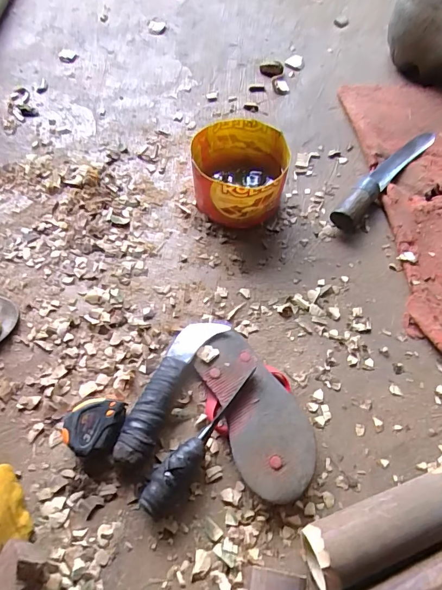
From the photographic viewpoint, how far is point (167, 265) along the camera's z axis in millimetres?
644

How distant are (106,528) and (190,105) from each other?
767 mm

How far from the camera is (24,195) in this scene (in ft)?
2.345

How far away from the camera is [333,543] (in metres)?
0.400

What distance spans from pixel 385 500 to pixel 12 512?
0.399m

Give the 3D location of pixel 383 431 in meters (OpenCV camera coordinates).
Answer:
(0.200, 0.169, 0.510)

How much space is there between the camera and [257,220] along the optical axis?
0.663 metres

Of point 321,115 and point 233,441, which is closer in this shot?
point 233,441

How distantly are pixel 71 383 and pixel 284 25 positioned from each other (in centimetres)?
87.3

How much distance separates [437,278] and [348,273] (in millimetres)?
128

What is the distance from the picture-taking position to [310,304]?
600mm

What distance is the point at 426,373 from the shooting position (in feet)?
1.791

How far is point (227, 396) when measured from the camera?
51.8 centimetres

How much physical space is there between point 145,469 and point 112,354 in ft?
0.512

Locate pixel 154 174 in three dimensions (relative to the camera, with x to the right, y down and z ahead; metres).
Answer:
(-0.120, -0.217, 0.746)

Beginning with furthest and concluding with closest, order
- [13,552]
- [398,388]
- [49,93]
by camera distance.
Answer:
[49,93], [398,388], [13,552]

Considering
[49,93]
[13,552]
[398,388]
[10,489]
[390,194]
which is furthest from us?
[49,93]

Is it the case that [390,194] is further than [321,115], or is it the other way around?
[321,115]

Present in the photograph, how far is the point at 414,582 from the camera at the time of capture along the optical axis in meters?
0.391

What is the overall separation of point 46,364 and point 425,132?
72.8cm

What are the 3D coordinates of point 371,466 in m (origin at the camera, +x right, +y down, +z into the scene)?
(0.179, 0.203, 0.490)

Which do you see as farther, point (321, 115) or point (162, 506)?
point (321, 115)

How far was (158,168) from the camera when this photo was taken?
2.478 feet
